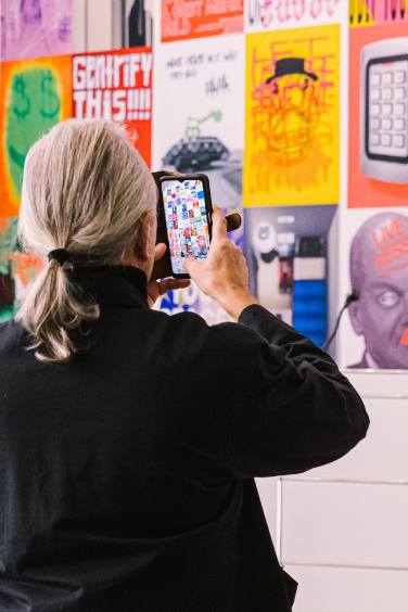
1. What does the smartphone seen at x=183, y=220 measure across (m)? Leave out the unit.
0.08
2. Quick check: width of the black phone case seen at x=162, y=228 (m)? Leave out the unit.
0.08
3. Length of the black phone case seen at x=162, y=228 (longest side) (m)? Leave out the unit.
0.15
